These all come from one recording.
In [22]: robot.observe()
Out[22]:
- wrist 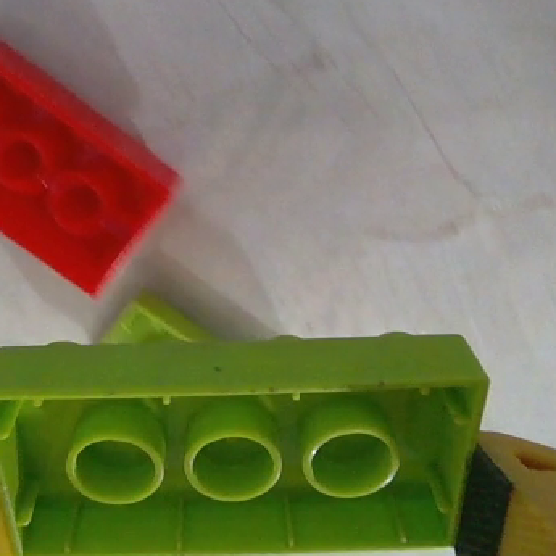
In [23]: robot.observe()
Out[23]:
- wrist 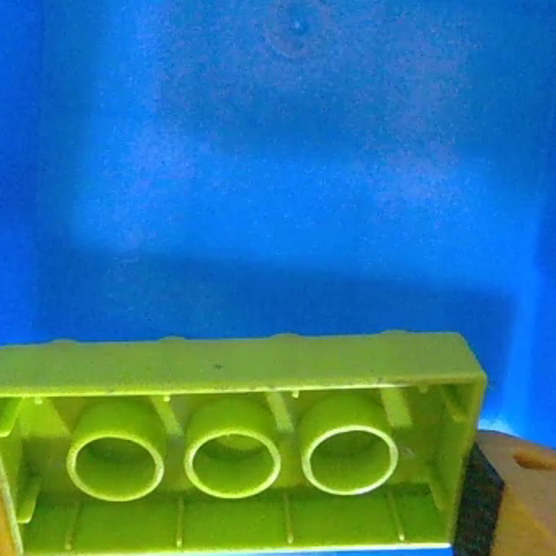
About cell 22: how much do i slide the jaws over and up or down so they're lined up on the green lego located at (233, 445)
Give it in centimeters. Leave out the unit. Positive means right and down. [-0.1, -0.5]
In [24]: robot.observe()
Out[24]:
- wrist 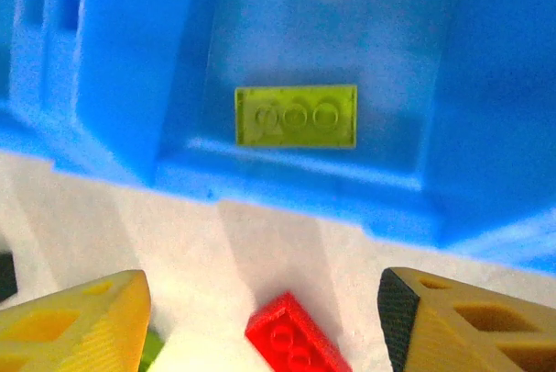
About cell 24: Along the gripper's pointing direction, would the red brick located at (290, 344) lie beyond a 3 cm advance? yes
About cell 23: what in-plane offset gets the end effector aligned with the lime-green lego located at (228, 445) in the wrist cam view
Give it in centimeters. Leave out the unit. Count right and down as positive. [-0.1, -0.5]
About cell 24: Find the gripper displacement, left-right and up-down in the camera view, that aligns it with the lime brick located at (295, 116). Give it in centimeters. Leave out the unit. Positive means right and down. [1.8, -0.4]
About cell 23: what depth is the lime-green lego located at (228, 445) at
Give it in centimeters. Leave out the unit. 9.1
